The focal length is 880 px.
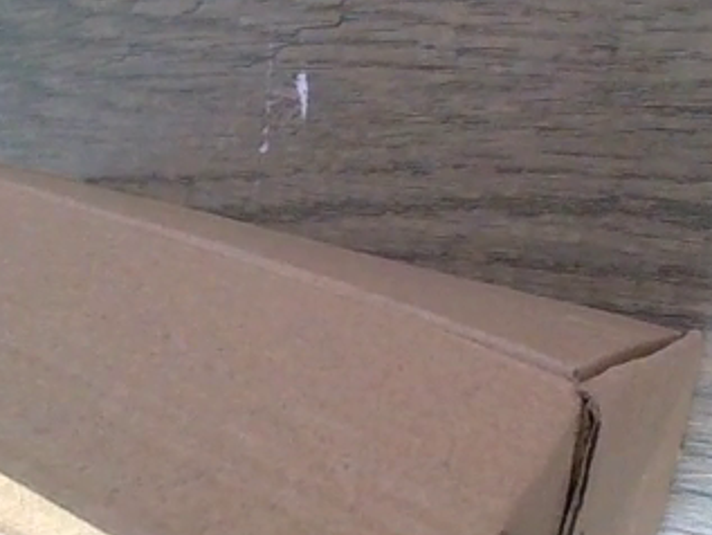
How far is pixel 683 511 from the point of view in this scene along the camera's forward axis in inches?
7.18

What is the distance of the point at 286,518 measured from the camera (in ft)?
0.274

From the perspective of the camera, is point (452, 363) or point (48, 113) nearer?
point (452, 363)

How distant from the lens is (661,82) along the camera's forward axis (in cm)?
18.5

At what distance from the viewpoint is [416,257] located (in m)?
0.213

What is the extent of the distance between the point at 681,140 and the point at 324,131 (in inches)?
3.52

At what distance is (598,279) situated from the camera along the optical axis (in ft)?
0.630

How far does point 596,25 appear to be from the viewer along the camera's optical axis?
0.632ft

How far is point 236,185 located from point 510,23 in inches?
3.32

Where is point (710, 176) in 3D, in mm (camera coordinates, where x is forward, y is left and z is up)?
(180, -76, 20)

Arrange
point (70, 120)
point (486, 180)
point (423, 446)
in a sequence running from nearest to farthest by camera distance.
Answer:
1. point (423, 446)
2. point (486, 180)
3. point (70, 120)

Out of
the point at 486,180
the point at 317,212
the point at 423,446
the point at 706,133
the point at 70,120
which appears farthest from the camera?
the point at 70,120

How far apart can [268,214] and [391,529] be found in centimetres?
16.0

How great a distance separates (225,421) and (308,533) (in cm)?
2.1

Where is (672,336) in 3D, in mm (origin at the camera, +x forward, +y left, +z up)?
(169, -64, -14)

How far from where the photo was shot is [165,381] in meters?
0.107

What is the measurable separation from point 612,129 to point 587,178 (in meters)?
0.012

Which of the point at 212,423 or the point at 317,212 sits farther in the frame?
the point at 317,212

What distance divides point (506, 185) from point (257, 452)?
0.125m

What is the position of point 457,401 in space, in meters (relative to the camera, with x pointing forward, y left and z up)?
(0.099, -0.012, -0.015)

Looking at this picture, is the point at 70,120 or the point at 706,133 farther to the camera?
the point at 70,120

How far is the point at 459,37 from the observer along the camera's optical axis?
0.686ft

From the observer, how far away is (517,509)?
0.280ft
